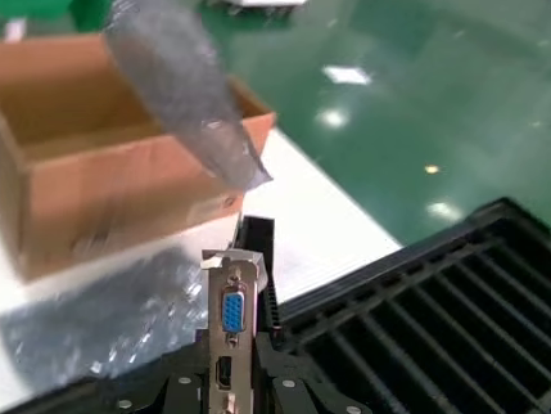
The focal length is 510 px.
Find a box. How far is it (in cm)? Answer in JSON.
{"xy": [80, 176], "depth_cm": 48.6}
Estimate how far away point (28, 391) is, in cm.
44.6
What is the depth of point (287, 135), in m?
2.266
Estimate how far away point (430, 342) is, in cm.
43.9
